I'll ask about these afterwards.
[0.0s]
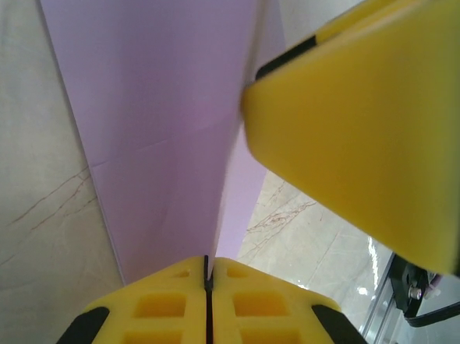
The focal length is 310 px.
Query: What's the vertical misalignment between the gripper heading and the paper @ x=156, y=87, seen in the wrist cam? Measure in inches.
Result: 2.0 inches up
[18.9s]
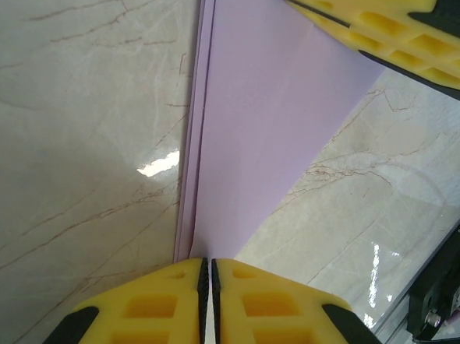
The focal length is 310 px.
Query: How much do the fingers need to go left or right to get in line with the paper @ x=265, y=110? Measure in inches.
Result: 0.7 inches to the right
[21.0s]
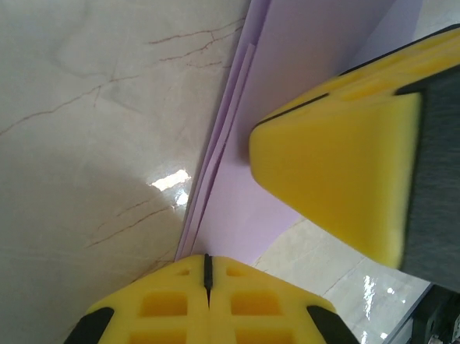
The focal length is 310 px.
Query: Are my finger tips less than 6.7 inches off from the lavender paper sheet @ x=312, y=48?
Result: yes
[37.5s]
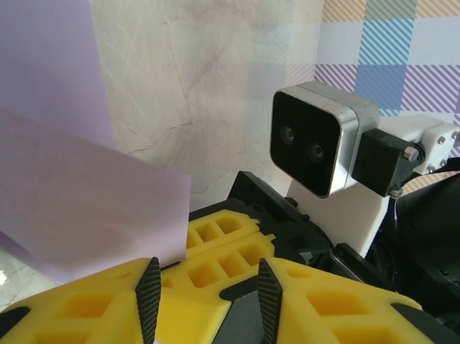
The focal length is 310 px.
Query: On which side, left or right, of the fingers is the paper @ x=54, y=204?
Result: left
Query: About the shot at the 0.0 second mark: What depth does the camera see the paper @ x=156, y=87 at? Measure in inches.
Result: 3.7 inches
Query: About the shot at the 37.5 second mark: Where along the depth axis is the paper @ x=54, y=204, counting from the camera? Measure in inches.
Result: 4.0 inches
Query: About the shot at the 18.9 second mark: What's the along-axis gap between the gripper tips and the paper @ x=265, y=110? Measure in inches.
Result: 0.9 inches
